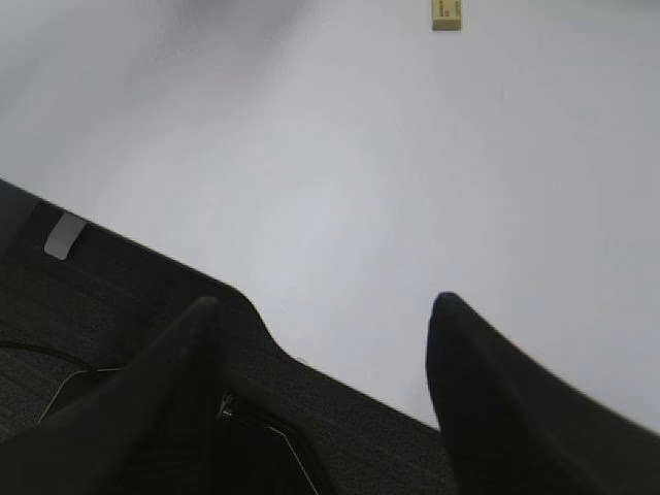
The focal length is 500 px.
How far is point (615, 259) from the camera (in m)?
0.324
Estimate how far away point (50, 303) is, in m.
1.042
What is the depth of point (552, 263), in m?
0.326
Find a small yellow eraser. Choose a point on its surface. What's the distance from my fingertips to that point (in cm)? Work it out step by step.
Where the fingertips would meet: pixel (327, 334), depth ≈ 12.1 cm
Small yellow eraser: pixel (452, 20), depth ≈ 39.2 cm
Forward = object depth - fingertip depth = 39.2 - 12.1 = 27.1 cm
Right of the fingertips ≈ 9.3 cm
Down from the fingertips ≈ -18.6 cm
Distance = √(forward² + right² + down²) = √(27.1² + 9.3² + (-18.6)²) = 34.2 cm
